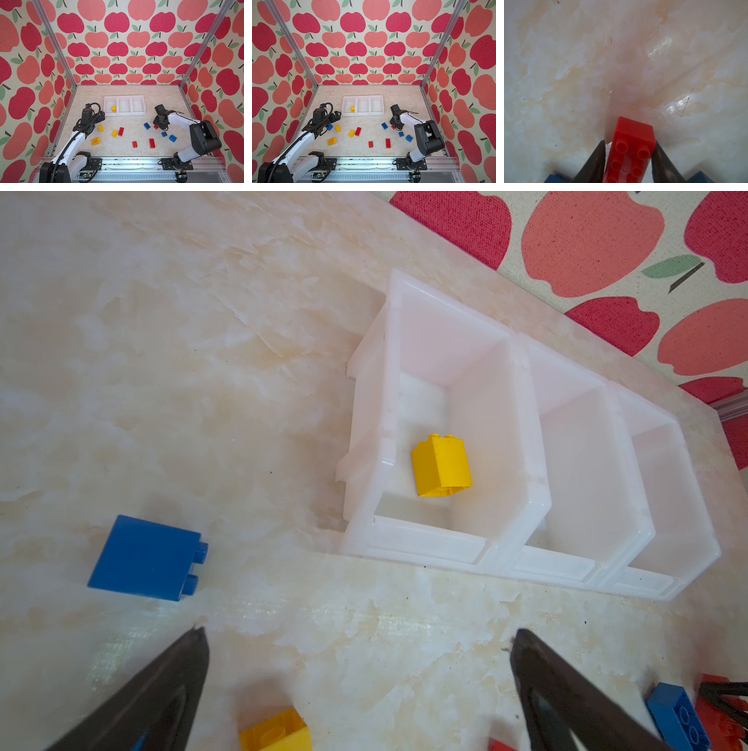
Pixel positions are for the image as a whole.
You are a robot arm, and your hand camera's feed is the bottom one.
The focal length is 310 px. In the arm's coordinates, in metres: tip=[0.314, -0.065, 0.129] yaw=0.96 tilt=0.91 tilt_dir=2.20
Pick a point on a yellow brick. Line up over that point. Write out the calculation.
Yellow brick: at (441, 467)
Spot straight below the gripper: (281, 623)
Gap right in the picture ≈ 0.108 m
Gap up in the picture ≈ 0.102 m
Picture right, in the arm's axes = (cos(yaw), sin(yaw)) = (cos(0.96), sin(0.96)) = (0.574, 0.819)
Picture up, in the arm's axes = (-sin(yaw), cos(yaw)) = (-0.819, 0.574)
Move = gap right * picture right + gap up * picture up = 0.108 * (0.574, 0.819) + 0.102 * (-0.819, 0.574) = (-0.022, 0.147) m
Target = tip + move = (0.314, -0.065) + (-0.022, 0.147) = (0.292, 0.082) m
Length of the move = sqrt((-0.022)^2 + 0.147^2) = 0.149 m
Already lined up (within 0.02 m)? 0.149 >= 0.02, so no
